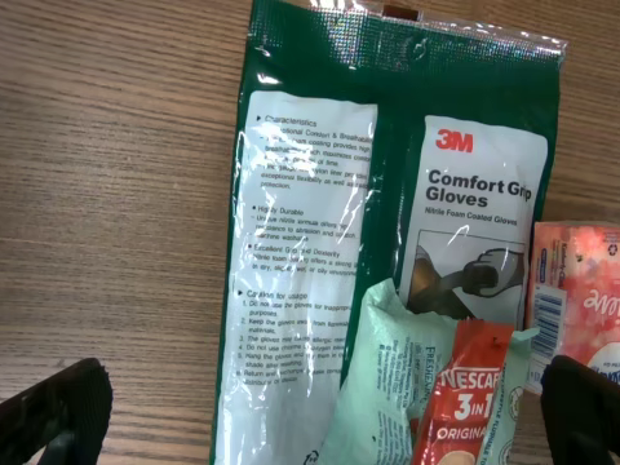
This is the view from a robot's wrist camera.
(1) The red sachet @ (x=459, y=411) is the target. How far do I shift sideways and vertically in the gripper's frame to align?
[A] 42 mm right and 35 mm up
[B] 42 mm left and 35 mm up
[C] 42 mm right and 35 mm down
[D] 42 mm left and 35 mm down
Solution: [C]
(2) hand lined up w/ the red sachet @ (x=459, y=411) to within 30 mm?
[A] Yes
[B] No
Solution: [B]
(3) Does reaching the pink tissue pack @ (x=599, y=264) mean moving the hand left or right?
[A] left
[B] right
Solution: [B]
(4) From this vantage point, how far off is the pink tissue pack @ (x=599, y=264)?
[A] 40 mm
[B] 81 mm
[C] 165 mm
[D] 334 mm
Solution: [C]
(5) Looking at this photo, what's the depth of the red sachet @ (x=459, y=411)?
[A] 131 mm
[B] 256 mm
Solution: [A]
